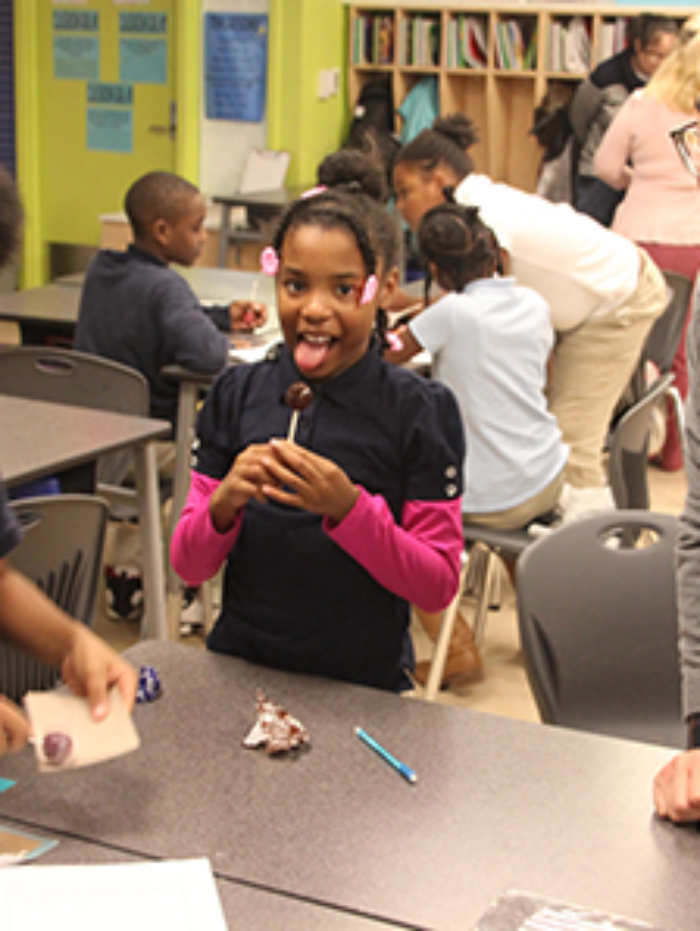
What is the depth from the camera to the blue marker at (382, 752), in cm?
149.5
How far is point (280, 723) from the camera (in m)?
1.53
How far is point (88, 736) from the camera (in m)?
1.31
